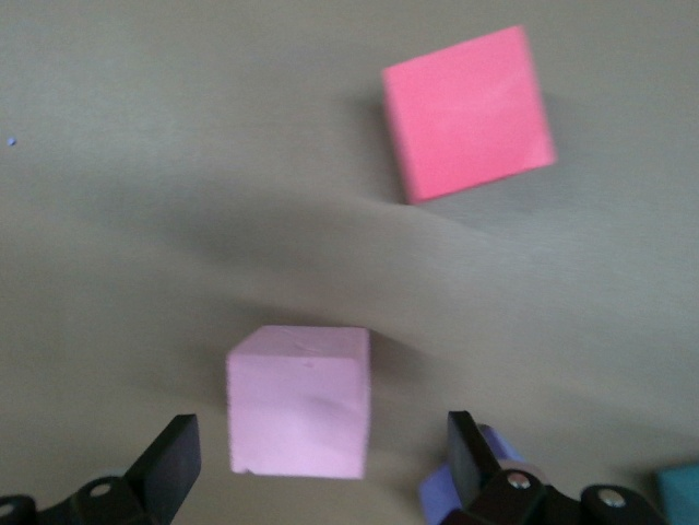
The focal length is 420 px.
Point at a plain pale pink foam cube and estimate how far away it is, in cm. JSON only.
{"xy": [299, 385], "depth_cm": 19.6}
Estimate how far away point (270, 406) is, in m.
0.20
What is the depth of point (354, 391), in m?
0.19
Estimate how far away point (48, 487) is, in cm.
27.9
